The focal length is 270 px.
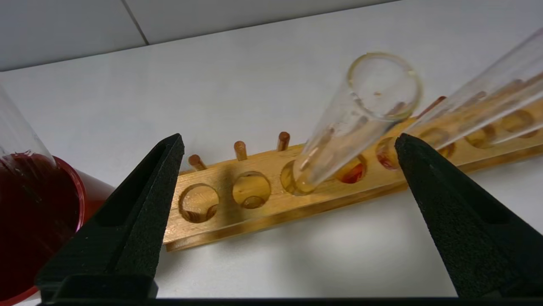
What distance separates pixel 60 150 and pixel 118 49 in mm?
123

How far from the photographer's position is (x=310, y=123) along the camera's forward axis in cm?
27.0

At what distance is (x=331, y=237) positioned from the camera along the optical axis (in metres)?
0.23

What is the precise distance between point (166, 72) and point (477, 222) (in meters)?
0.29

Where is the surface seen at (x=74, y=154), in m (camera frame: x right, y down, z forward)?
(-0.182, 0.003, 0.255)

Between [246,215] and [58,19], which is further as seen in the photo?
[58,19]

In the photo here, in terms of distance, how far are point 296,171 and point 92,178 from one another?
13.3 cm

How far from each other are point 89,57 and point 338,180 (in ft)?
0.97

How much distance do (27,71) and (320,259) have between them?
0.35m

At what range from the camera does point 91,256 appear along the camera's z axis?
65 mm

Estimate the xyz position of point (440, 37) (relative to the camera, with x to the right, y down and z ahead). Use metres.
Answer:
(0.197, -0.130, 0.311)

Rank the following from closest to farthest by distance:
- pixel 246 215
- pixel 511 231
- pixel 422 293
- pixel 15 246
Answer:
pixel 511 231 < pixel 246 215 < pixel 15 246 < pixel 422 293

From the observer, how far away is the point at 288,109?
0.27m

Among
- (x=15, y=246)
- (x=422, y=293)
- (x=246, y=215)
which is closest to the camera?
(x=246, y=215)

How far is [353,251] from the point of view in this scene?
230 millimetres

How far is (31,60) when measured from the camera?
285mm

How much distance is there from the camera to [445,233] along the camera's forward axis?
0.09 m

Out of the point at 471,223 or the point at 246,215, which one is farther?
the point at 246,215

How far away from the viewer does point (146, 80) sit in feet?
0.94

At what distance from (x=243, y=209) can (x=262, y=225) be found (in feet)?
0.26

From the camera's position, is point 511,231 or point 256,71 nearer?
point 511,231

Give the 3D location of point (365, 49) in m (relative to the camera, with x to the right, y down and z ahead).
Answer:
(0.107, -0.113, 0.302)

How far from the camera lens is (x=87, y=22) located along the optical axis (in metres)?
0.26
